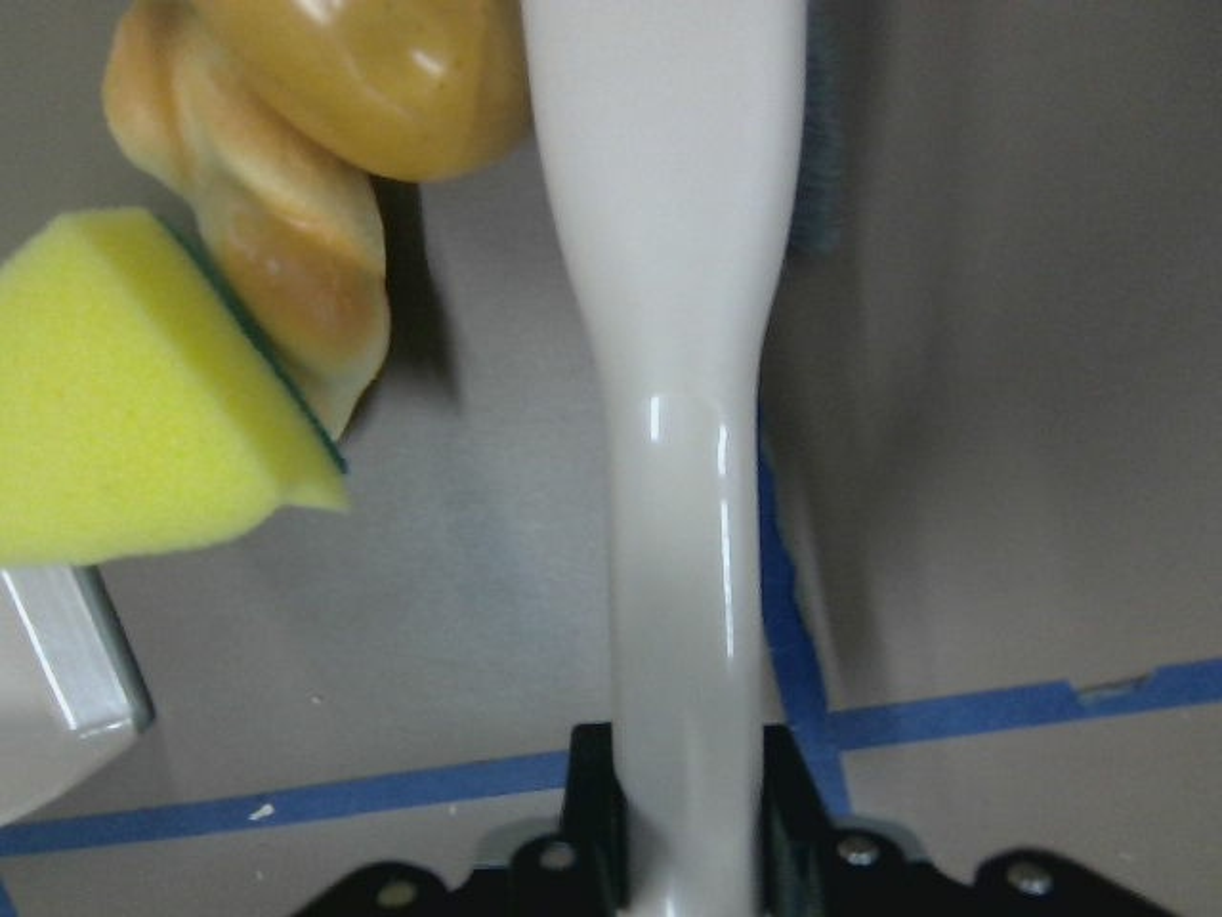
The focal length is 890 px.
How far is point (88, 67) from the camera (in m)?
0.183
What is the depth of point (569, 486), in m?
0.191
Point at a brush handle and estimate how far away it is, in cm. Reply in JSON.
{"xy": [669, 100], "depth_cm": 12.0}
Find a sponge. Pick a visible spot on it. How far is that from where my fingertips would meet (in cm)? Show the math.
Where the fingertips would meet: pixel (680, 781), depth ≈ 16.0 cm
Sponge: pixel (155, 438), depth ≈ 14.6 cm
Ahead = object depth − fingertip depth = 14.6 − 16.0 = -1.4 cm
Right of the fingertips ≈ -8.8 cm
Down from the fingertips ≈ -6.2 cm
Distance = √(ahead² + right² + down²) = √((-1.4)² + (-8.8)² + (-6.2)²) = 10.9 cm
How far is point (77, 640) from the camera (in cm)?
22.1
